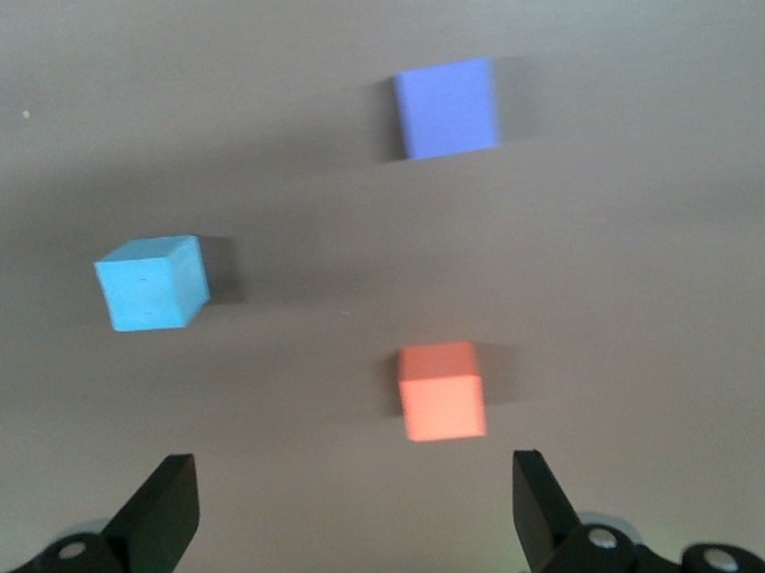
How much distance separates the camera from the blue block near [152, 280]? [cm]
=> 41.8cm
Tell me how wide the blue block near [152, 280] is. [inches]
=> 3.3in
